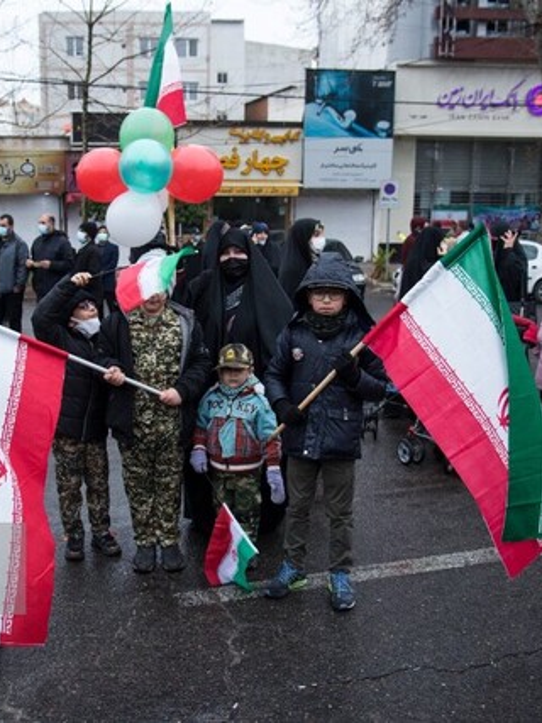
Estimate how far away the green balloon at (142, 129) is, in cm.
464.5
